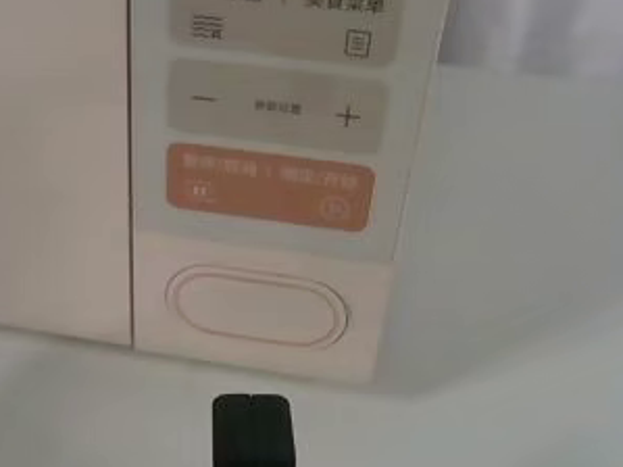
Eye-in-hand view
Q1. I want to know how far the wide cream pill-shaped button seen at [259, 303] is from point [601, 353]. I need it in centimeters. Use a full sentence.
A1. As the crow flies, the wide cream pill-shaped button seen at [259, 303] to point [601, 353] is 14.4 centimeters.

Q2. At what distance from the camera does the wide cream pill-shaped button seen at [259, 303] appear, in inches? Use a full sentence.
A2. Along the camera's viewing axis, the wide cream pill-shaped button seen at [259, 303] is 10.3 inches out.

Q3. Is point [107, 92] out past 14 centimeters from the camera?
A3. Yes

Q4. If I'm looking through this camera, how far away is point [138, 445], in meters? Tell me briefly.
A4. From the lens, point [138, 445] is about 0.269 meters away.

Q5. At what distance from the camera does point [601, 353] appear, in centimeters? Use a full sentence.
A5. From where the picture was taken, point [601, 353] is about 33.1 centimeters away.

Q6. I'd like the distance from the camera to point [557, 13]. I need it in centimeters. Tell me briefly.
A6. The z-distance from the camera to point [557, 13] is 57.1 centimeters.

